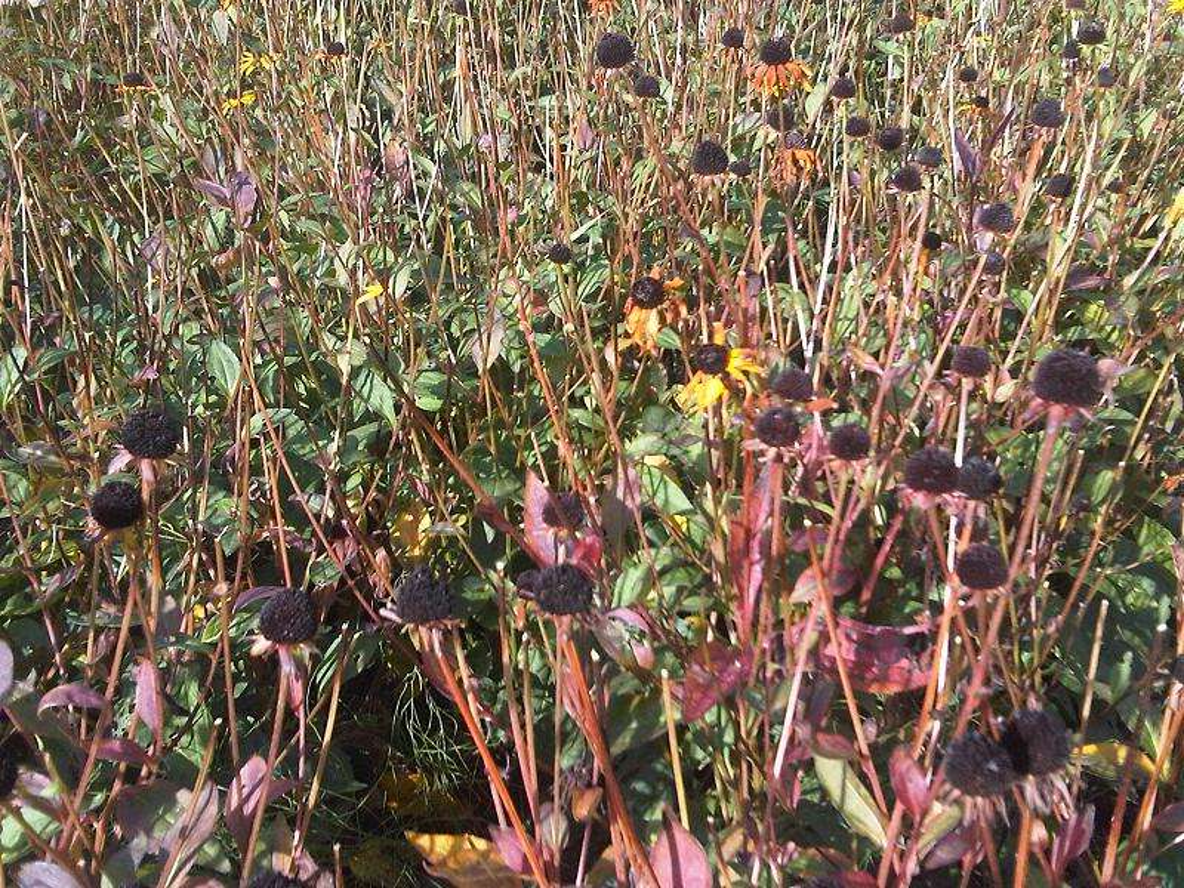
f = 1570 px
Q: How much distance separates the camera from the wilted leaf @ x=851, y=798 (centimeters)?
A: 48.2cm
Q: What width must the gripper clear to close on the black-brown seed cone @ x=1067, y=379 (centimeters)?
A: 1.7cm
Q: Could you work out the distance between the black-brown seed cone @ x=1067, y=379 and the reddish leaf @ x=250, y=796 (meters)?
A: 0.281m
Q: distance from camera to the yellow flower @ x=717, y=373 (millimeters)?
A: 538mm
